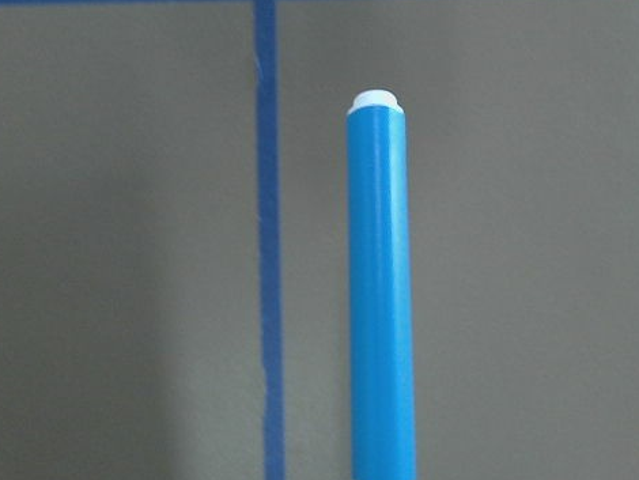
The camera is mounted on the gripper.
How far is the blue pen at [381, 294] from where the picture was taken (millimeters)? 139 millimeters
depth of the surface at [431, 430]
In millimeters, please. 319 millimeters
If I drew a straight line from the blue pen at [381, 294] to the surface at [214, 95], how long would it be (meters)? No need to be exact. 0.18 meters
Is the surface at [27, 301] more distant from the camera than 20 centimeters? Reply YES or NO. YES
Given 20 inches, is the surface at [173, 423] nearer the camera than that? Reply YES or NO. YES
